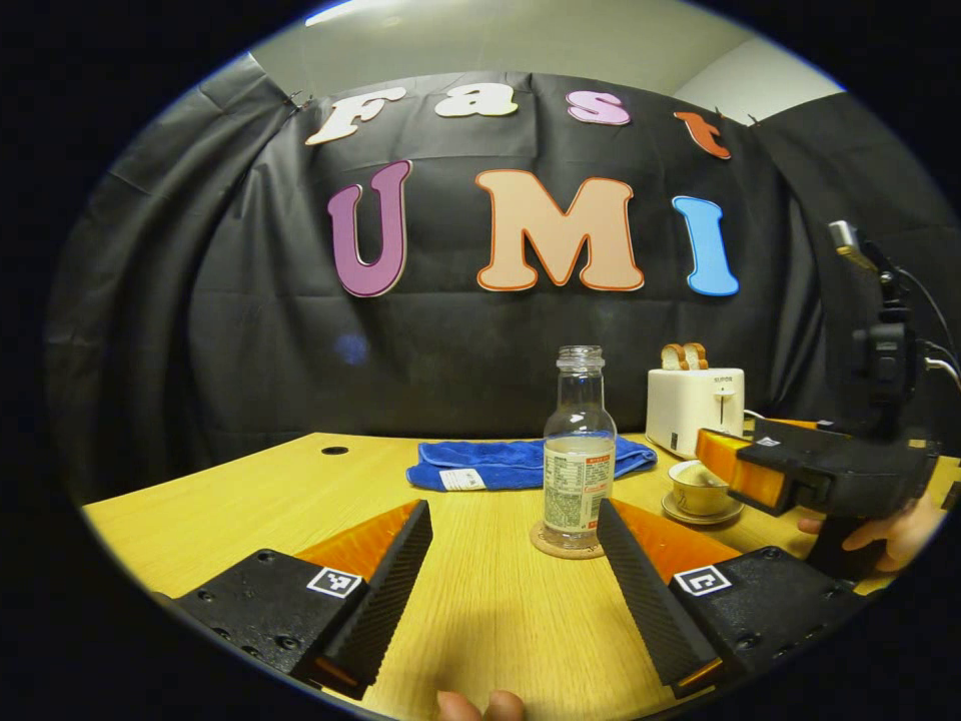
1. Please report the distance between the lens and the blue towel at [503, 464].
The camera is 41.6 cm from the blue towel at [503, 464].
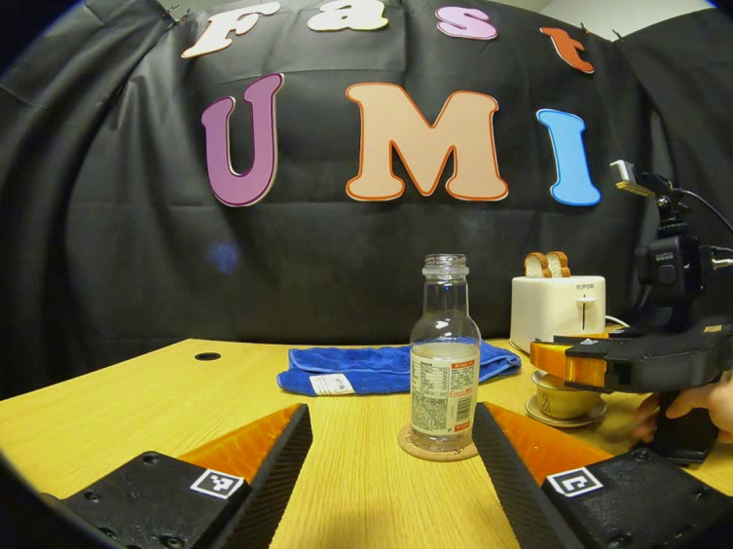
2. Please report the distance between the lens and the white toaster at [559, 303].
The camera is 42.5 cm from the white toaster at [559, 303].
